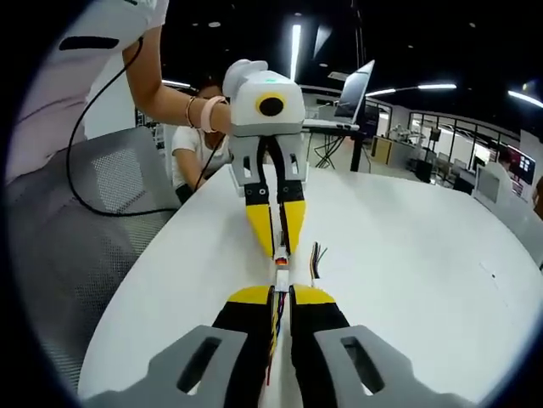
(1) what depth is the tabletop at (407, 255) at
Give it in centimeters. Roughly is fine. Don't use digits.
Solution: Twenty centimetres
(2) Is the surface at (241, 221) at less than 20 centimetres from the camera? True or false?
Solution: False
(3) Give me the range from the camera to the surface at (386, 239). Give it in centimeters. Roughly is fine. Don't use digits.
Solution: Twenty-four centimetres
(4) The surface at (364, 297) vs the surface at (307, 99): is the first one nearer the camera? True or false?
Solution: True
